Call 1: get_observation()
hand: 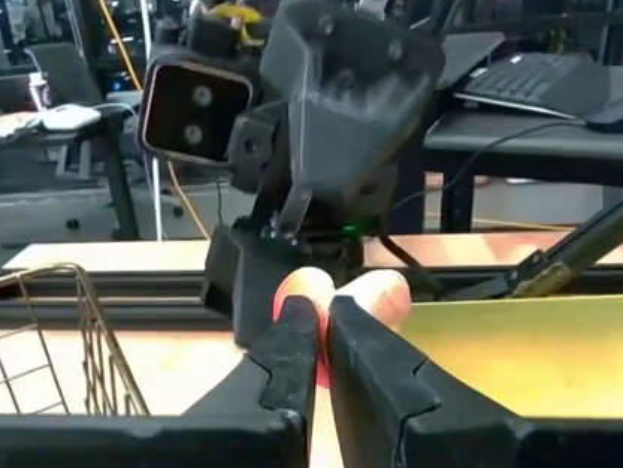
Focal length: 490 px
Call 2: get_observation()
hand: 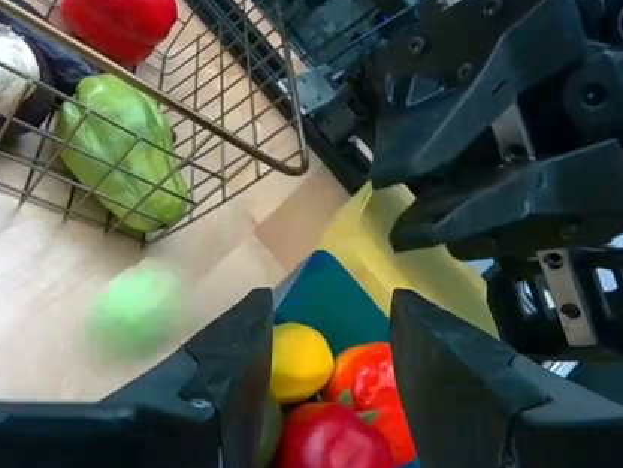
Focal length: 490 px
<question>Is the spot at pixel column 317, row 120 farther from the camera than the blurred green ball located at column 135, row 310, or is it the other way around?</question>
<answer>The spot at pixel column 317, row 120</answer>
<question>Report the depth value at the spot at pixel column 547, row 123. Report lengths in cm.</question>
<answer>~16.3 cm</answer>
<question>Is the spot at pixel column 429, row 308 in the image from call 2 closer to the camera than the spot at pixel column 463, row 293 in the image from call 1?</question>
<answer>Yes</answer>
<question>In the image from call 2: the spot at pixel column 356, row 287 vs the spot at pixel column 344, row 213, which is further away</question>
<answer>The spot at pixel column 344, row 213</answer>
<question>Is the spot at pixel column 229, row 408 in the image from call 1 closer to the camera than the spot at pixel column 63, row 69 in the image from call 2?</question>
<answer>Yes</answer>
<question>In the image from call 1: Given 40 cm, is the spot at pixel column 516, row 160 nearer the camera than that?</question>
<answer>No</answer>
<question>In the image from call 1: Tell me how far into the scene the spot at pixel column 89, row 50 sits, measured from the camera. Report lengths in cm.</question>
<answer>~286.9 cm</answer>
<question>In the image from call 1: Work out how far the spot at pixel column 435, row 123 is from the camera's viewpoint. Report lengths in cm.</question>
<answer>~73.6 cm</answer>
